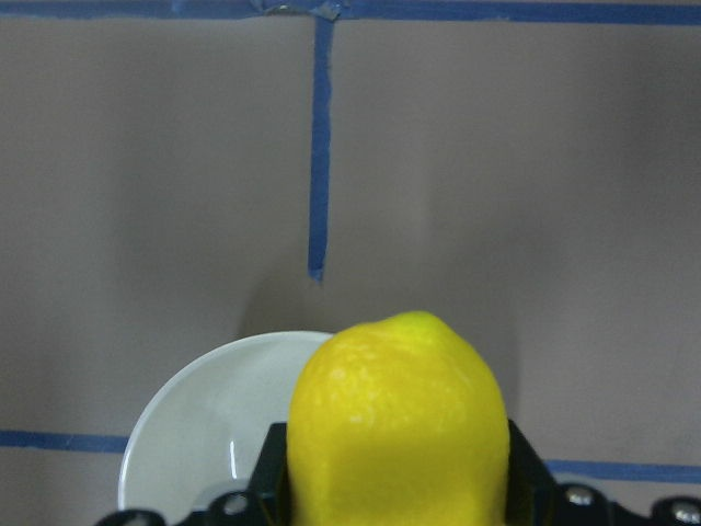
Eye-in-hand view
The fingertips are 12 cm off the table.
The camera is 27 cm above the table.
